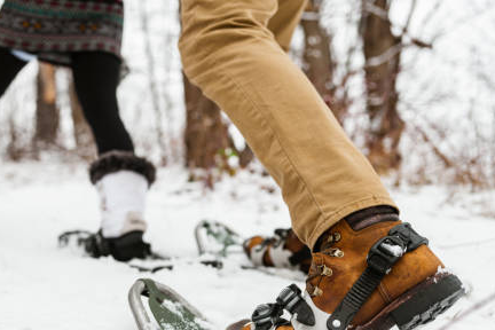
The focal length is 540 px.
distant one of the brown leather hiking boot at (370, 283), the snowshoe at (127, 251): the snowshoe
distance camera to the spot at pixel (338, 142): 0.85m
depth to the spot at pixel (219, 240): 1.50m
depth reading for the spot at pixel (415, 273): 0.79m
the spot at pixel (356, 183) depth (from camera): 0.83m
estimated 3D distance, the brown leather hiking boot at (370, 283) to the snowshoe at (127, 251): 0.71m
